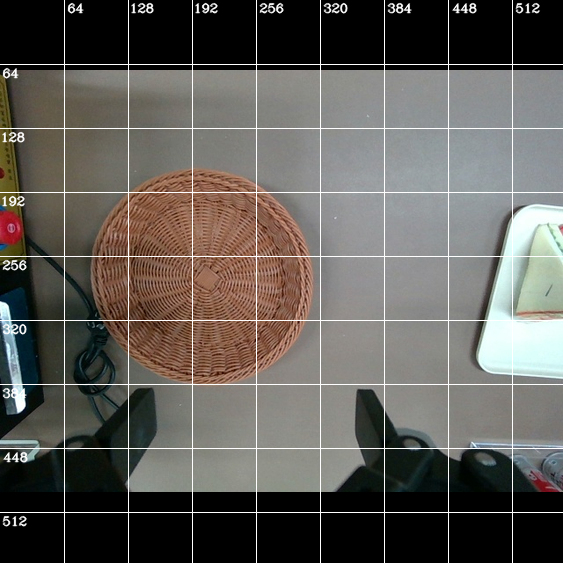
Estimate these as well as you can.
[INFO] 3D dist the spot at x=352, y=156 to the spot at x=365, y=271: 6.5 inches
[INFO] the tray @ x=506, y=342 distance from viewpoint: 21.2 inches
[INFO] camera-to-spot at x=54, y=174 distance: 18.3 inches
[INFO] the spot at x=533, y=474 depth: 21.7 inches
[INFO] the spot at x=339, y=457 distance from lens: 22.9 inches
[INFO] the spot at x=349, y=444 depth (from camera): 22.7 inches
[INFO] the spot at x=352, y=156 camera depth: 18.5 inches
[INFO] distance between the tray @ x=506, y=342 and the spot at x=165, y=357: 20.7 inches
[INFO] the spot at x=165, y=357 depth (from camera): 19.4 inches
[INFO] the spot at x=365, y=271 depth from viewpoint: 20.0 inches
